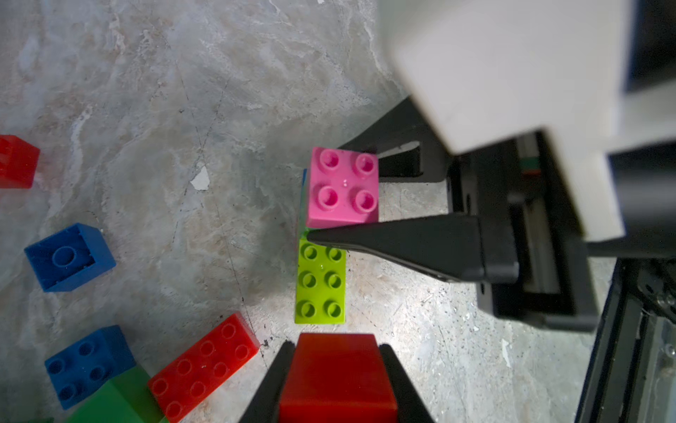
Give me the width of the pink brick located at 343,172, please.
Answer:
33 millimeters.
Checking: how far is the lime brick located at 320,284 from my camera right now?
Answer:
140 millimeters.
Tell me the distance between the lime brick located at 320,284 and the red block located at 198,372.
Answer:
104 millimeters.
